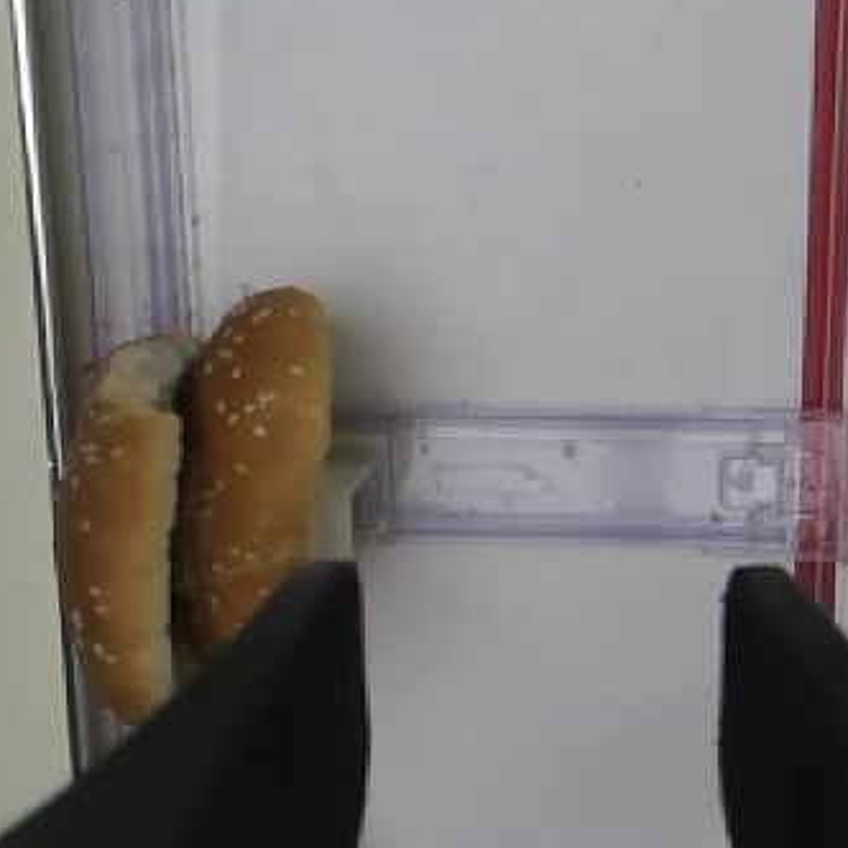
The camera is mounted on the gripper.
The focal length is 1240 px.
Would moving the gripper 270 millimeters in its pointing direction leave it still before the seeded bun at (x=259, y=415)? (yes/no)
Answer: no
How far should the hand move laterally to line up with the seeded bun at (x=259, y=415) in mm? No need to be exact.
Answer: 54 millimeters to the left
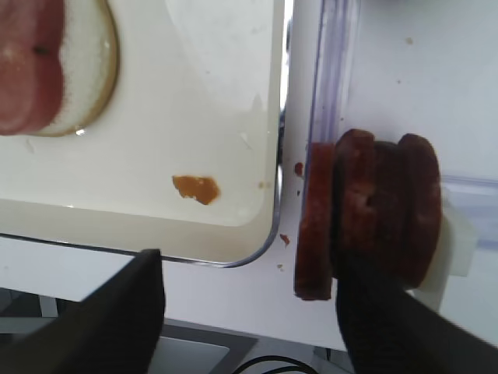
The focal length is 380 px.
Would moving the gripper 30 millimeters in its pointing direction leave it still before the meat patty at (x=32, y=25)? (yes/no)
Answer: yes
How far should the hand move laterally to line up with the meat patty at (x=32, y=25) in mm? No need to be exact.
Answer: 93 millimeters to the left
